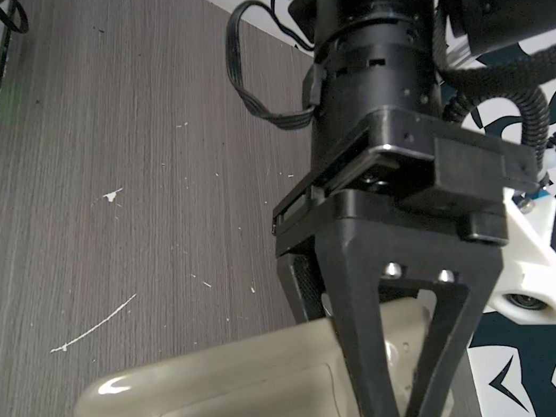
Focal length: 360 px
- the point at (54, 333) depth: 29.7 cm.
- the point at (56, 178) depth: 34.6 cm.
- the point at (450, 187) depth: 10.5 cm.
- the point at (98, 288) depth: 32.9 cm.
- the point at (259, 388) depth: 10.9 cm.
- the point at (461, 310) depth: 12.1 cm.
